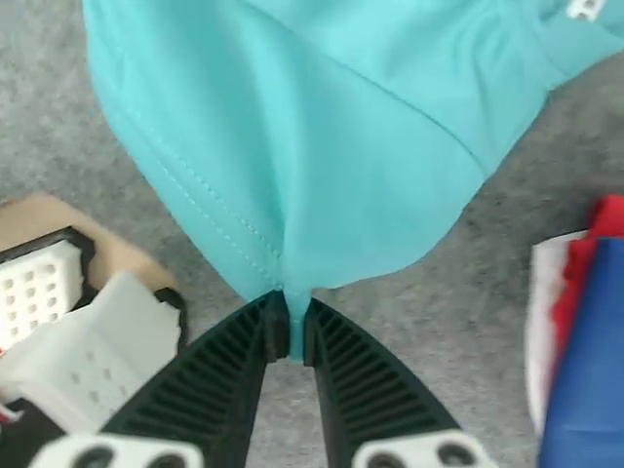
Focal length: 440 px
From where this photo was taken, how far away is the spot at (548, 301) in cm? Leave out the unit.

22.7

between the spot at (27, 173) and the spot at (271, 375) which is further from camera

spot at (271, 375)

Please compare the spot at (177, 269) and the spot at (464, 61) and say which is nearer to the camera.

spot at (464, 61)

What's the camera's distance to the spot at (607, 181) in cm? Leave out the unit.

21.8

